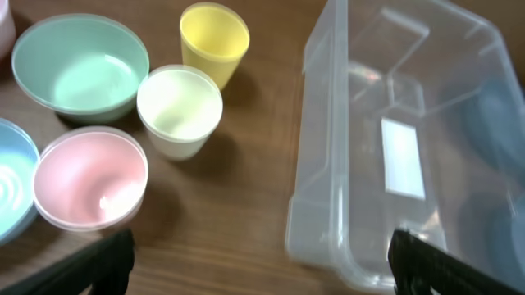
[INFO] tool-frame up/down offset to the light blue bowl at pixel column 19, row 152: Down 4.1 centimeters
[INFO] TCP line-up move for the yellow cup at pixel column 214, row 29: Left 6.0 centimeters, up 6.0 centimeters
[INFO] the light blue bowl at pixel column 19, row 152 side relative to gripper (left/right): Left
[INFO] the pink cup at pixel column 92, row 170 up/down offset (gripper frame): Down 5.8 centimeters
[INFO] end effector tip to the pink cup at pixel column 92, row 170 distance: 22.6 centimeters
